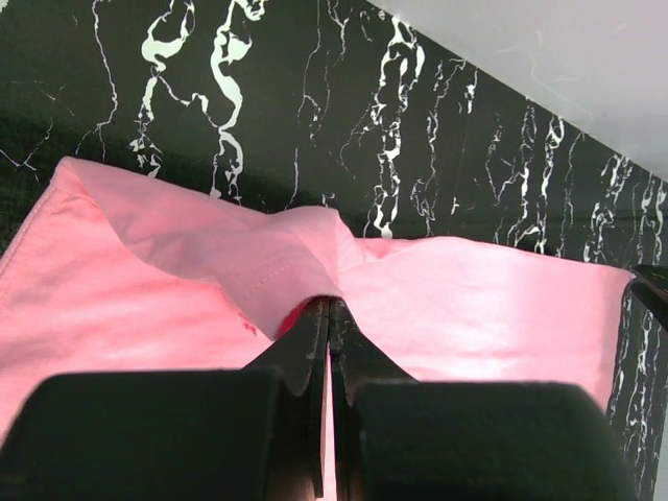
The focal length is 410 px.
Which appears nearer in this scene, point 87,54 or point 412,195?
point 87,54

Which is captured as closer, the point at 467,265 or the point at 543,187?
the point at 467,265

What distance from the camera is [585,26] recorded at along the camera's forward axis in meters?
0.298

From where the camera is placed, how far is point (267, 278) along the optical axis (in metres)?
0.157

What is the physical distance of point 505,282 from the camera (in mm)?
408

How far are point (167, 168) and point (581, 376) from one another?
0.508 metres

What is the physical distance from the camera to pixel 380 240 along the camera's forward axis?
32.8cm

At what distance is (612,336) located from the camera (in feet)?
1.688

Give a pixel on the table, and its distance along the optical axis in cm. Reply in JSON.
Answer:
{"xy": [262, 103], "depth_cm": 27.8}

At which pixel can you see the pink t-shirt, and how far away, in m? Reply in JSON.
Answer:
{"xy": [480, 304], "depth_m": 0.393}

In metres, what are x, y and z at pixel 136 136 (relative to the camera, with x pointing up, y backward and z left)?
(0.071, -0.241, 0.119)

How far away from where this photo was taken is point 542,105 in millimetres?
424

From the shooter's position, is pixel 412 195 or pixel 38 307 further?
pixel 412 195

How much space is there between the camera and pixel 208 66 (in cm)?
25.8

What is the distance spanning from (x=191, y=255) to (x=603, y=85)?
0.387 meters

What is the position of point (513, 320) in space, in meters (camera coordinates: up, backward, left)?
(-0.069, -0.419, -0.183)

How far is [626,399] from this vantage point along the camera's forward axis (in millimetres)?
551

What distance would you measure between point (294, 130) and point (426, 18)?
14.6cm

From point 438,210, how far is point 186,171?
0.214 m
